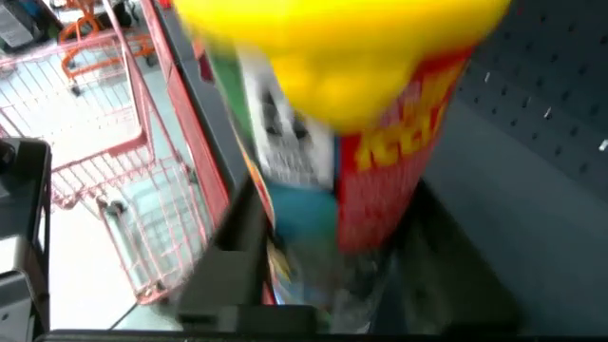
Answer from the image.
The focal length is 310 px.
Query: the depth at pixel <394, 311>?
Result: Relative to the camera, pixel <394, 311> sits at a depth of 215 millimeters.
